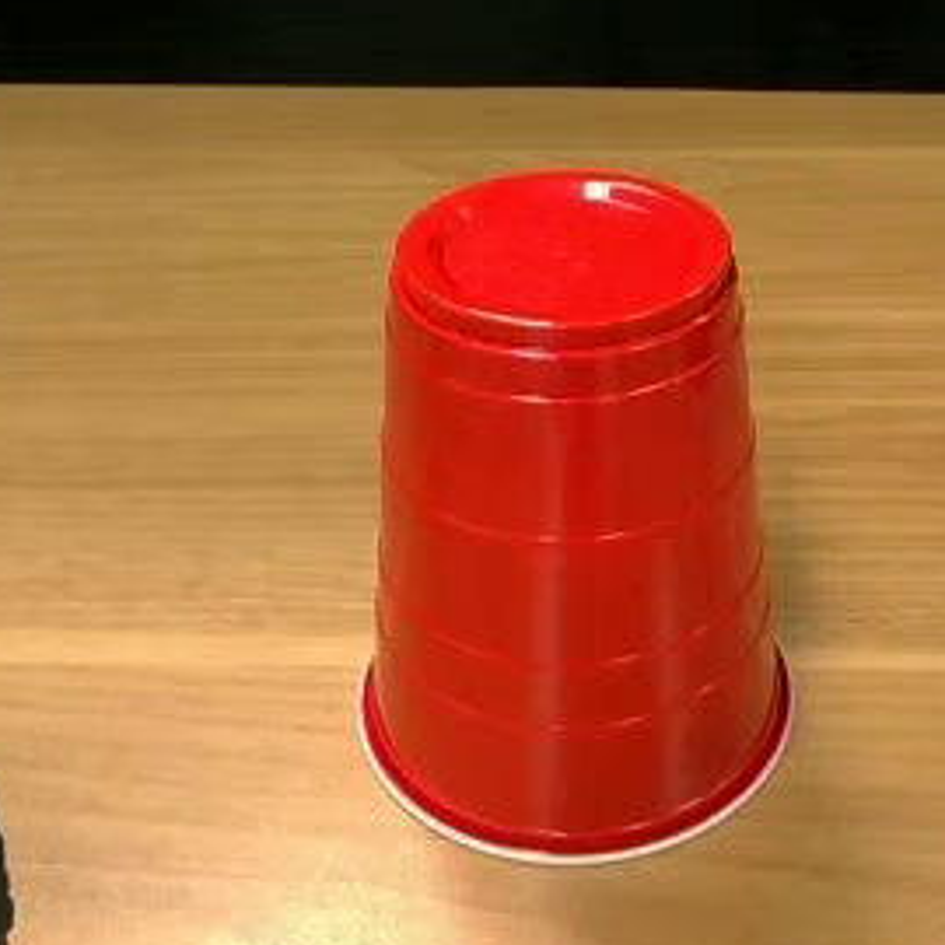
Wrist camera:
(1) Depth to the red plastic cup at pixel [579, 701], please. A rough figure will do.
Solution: 265 mm
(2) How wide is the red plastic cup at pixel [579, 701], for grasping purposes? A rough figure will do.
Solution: 75 mm
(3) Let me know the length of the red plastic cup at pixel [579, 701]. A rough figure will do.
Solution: 137 mm
